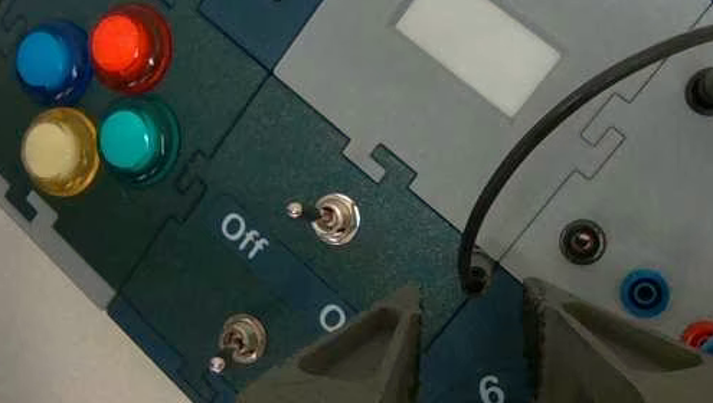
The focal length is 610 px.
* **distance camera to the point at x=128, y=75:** 8.9 inches
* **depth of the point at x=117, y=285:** 9.3 inches
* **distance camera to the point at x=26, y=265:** 14.2 inches
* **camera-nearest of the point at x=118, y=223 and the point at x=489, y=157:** The point at x=489, y=157
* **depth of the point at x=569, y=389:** 4.2 inches
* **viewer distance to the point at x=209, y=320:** 8.8 inches
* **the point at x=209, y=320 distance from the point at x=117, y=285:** 1.6 inches
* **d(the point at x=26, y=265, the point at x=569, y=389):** 13.2 inches
